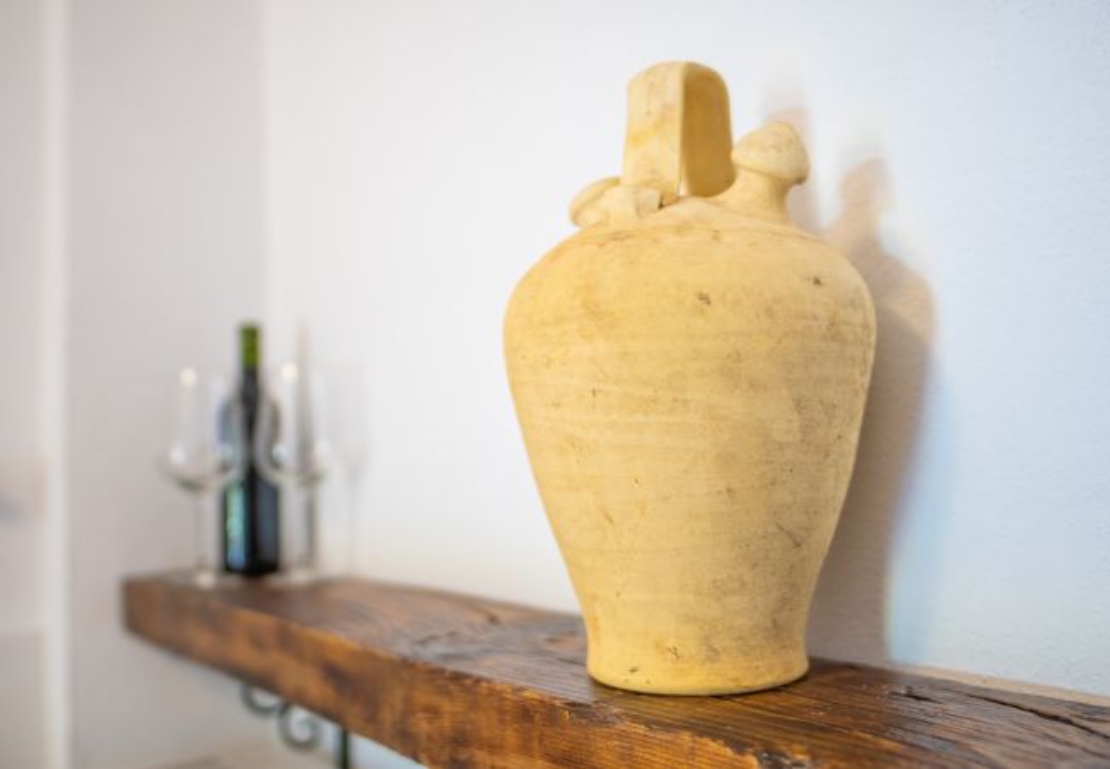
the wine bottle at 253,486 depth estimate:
1.8 m
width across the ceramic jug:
0.2 m
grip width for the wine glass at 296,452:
0.1 m
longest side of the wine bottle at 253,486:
0.3 m
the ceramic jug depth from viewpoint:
1.0 m
